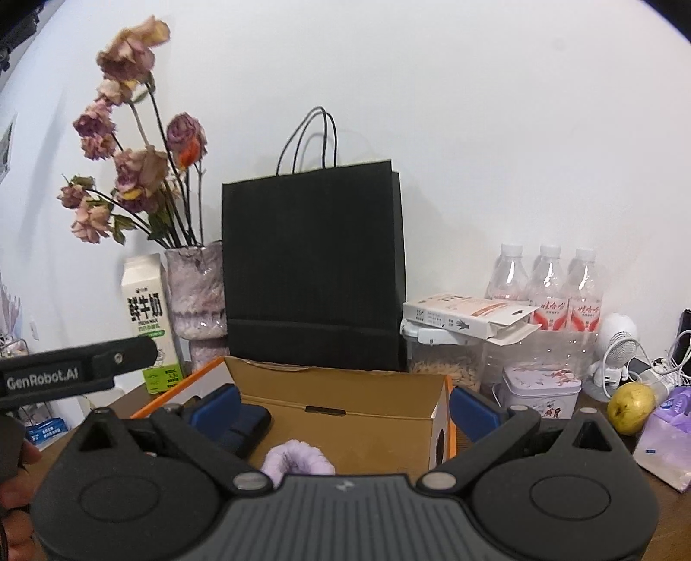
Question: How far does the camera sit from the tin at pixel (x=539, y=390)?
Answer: About 33.5 centimeters.

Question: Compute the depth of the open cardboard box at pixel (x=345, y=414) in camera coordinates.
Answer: About 42.6 centimeters.

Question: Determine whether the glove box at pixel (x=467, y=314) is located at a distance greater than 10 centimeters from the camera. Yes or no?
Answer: Yes.

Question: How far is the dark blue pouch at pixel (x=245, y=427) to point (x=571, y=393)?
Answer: About 40.9 centimeters.

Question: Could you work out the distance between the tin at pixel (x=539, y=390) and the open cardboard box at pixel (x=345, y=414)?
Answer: About 25.9 centimeters.

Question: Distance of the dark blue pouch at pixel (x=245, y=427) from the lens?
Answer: About 35.4 centimeters.

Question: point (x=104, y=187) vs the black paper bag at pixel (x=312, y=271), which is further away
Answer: Point (x=104, y=187).

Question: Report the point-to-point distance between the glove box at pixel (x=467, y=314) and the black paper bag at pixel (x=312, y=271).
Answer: About 19.5 centimeters.

